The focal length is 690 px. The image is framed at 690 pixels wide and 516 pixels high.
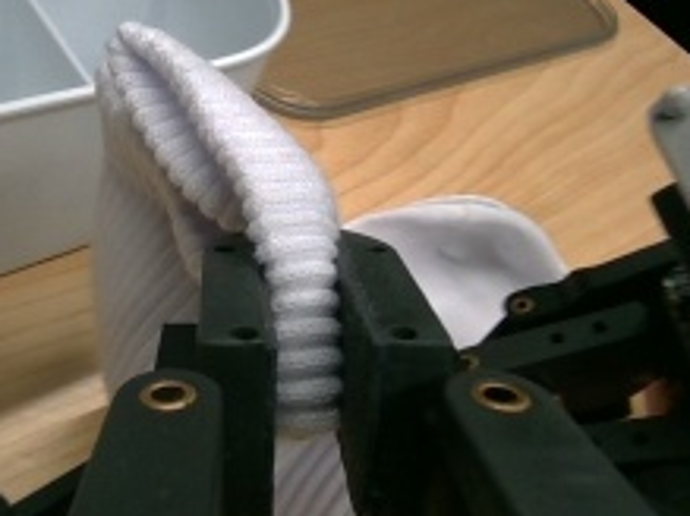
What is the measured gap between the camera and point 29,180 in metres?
0.21

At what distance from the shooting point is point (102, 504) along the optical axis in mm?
54

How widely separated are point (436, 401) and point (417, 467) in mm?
10

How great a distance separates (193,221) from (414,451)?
61mm

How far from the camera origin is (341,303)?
95mm

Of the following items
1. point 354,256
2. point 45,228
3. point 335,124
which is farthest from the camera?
point 335,124

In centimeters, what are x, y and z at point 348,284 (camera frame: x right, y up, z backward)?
(0.0, -0.4, -9.2)

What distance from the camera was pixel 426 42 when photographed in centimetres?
46.7

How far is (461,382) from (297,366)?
24 mm

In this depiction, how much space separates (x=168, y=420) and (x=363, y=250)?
4.5 cm

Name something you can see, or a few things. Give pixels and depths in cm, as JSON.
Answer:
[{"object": "white sock", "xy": [222, 155], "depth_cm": 11.1}]

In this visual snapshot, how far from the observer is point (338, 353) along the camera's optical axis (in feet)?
0.31

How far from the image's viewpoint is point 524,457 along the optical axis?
0.215 ft

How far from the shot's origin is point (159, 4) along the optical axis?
0.30 metres

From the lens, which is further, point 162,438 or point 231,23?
point 231,23

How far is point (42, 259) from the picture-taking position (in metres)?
0.25

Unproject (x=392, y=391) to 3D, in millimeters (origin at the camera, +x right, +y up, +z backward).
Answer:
(5, -15, -79)

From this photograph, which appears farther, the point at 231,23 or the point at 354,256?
the point at 231,23
